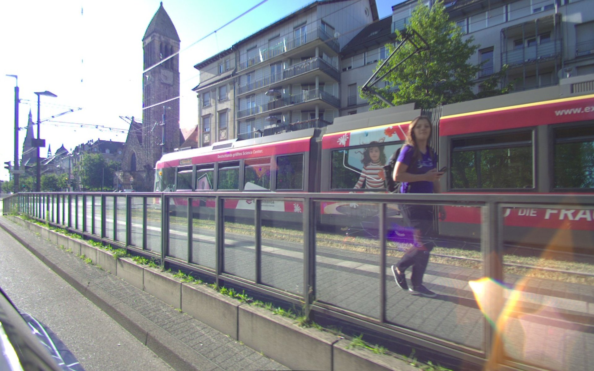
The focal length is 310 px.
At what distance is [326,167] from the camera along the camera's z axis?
9392mm

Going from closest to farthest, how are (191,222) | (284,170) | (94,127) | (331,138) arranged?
(331,138)
(284,170)
(191,222)
(94,127)

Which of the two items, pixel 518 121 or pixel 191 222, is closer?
pixel 518 121

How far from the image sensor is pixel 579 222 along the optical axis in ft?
17.8

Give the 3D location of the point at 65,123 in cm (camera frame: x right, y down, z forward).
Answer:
(-1570, -411, 2132)

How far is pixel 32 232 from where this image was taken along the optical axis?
9432 mm

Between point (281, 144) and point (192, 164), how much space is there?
5.90 meters

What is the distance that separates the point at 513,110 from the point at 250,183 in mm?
9924

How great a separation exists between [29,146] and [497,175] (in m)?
14.2

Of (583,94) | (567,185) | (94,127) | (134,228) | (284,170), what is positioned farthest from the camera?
(94,127)

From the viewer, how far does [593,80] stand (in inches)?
221

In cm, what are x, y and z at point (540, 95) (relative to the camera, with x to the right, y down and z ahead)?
(488, -170, 607)

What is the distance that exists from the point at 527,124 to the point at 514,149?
0.52 m

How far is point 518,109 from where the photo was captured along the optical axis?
243 inches

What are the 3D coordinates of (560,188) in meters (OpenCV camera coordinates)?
(1.17, 0.02, 1.34)

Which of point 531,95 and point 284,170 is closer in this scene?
point 531,95

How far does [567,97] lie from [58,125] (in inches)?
1079

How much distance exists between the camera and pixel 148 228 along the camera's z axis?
798cm

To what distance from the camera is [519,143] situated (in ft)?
24.9

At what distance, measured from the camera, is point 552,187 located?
135cm

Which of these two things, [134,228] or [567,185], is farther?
[134,228]

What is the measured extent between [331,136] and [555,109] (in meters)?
5.18

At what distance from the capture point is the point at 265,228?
10.8 meters
